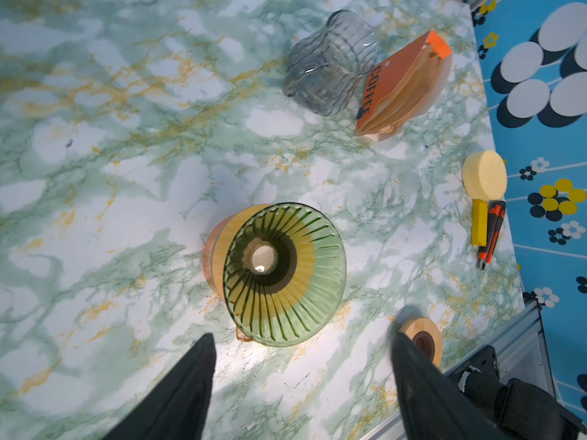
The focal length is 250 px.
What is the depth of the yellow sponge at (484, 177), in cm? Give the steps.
Real size ≈ 9.5 cm
Edges: (480, 152), (488, 200)
Apparent size = sqrt((488 - 480)^2 + (200 - 152)^2) = 49 px
Distance = focal length * real size / apparent size = 250 * 9.5 / 49 = 48.5 cm
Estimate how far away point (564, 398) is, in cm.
60.5
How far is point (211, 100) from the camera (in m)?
0.32
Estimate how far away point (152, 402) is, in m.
0.06
